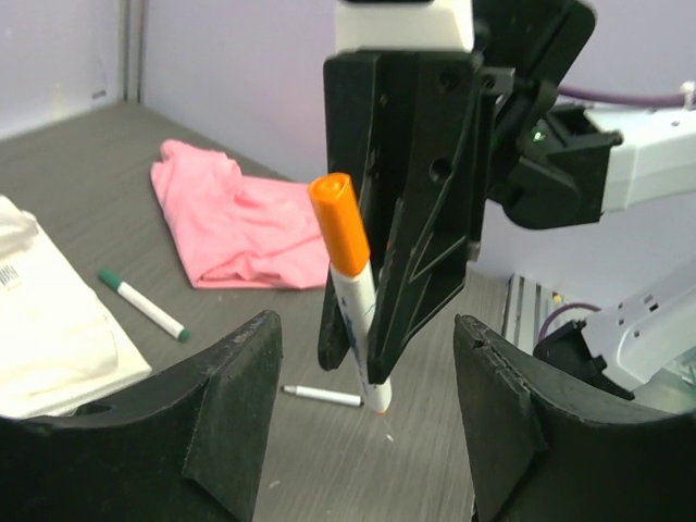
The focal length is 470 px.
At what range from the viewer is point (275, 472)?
0.408 metres

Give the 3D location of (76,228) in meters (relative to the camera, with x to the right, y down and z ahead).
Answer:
(-0.309, -0.036, 0.551)

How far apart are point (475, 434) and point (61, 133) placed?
74.8cm

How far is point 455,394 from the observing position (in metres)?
0.533

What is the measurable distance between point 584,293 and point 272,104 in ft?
1.898

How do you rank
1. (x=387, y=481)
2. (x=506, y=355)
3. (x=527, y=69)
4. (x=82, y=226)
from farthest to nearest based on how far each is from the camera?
(x=82, y=226)
(x=387, y=481)
(x=527, y=69)
(x=506, y=355)

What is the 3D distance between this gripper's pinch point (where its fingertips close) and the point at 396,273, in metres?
0.027

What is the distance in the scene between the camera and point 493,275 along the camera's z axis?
2.457 ft

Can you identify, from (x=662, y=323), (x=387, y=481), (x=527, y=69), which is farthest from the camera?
(x=387, y=481)

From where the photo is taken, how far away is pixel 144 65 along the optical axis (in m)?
0.801

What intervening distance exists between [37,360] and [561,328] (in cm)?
46.7

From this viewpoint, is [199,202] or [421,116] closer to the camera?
[421,116]

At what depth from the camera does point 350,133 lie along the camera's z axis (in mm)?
186

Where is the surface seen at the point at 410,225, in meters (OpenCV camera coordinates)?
(0.023, -0.013, 0.173)

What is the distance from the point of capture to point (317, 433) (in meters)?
0.447

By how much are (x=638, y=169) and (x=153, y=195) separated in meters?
0.568

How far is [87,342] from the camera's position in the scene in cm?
41.6

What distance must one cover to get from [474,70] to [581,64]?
50.2 cm

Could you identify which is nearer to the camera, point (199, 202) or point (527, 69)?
point (527, 69)

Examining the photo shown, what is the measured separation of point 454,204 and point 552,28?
11.7 cm

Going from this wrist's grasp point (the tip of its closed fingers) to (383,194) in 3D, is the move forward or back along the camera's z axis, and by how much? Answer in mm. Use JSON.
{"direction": "forward", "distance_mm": 50}

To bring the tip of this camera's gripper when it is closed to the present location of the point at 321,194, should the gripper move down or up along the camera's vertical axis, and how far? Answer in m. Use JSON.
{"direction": "up", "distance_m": 0.037}

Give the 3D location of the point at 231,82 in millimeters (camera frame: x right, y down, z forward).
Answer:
(-185, -284, 758)

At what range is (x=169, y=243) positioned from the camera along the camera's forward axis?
579 millimetres

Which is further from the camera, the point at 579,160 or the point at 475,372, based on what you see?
the point at 579,160

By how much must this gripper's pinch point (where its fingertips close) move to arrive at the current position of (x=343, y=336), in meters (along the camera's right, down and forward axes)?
(-0.008, 0.010, 0.028)

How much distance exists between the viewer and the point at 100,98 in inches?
30.91
